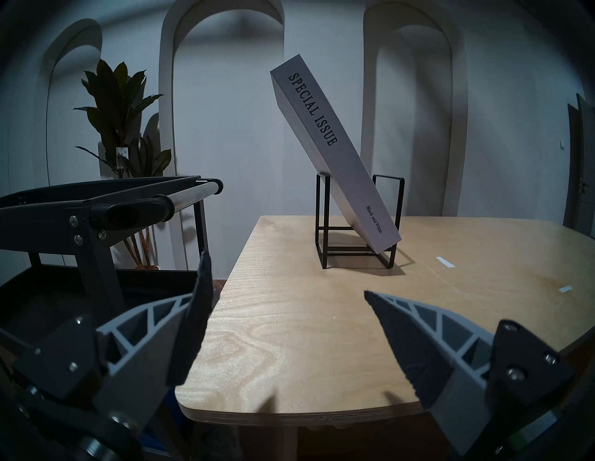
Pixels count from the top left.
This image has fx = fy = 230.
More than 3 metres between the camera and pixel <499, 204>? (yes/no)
no
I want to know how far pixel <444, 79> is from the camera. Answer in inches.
58.6 inches
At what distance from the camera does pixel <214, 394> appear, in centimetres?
15.0 centimetres
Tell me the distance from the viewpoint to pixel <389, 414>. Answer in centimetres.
14.3 centimetres
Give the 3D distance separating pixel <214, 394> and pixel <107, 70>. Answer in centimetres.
154.4 centimetres
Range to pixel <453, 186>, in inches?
63.0 inches
